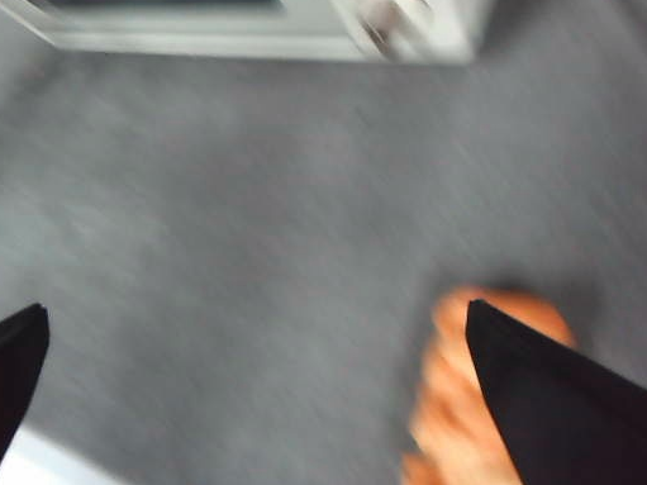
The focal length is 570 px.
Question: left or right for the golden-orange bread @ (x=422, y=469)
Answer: Looks like right.

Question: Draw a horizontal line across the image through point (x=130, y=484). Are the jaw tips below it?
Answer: No.

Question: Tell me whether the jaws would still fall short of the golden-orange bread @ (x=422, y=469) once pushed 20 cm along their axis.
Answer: No.

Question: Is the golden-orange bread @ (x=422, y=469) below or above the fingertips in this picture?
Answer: The golden-orange bread @ (x=422, y=469) appears below the fingertips in the picture.

